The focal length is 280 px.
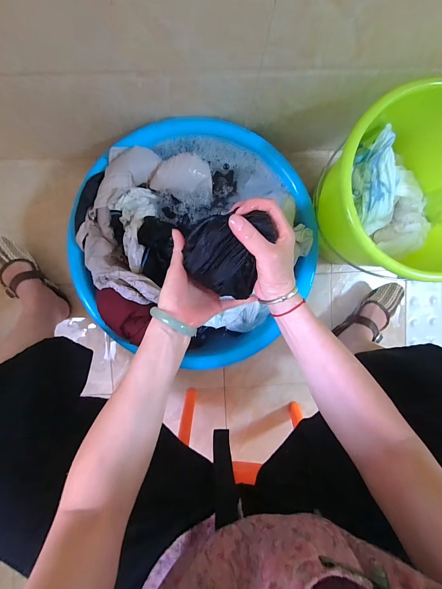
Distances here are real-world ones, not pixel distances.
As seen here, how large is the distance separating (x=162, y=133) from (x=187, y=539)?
26.56 inches

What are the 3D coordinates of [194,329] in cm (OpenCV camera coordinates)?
(-3.6, 4.6, 37.6)

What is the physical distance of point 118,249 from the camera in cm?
54.8

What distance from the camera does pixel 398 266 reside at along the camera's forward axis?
45.9 centimetres

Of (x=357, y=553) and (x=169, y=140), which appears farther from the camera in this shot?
(x=169, y=140)

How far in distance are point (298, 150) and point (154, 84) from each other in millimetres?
389

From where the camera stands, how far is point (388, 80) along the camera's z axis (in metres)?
0.47

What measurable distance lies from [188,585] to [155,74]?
1.991 feet

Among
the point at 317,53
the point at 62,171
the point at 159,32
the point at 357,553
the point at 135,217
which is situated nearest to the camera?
the point at 357,553

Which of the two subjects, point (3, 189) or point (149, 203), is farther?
point (3, 189)

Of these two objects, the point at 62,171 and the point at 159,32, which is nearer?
the point at 159,32

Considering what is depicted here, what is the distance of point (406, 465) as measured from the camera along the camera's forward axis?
27.0 centimetres

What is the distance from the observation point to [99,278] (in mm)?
537

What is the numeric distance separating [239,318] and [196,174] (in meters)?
0.30

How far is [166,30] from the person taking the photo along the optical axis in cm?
36.2

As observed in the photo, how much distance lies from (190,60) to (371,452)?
56.3 cm

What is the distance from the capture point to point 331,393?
332 millimetres

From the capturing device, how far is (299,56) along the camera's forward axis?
0.41 meters

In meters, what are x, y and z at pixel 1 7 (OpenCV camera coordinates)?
(-0.243, -0.318, 0.312)

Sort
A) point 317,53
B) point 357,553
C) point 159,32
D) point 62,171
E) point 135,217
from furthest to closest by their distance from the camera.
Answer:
point 62,171 → point 135,217 → point 317,53 → point 159,32 → point 357,553

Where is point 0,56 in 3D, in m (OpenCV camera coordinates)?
(-0.297, -0.320, 0.378)

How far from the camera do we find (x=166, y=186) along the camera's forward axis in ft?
1.83

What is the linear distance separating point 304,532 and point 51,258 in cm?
78.8
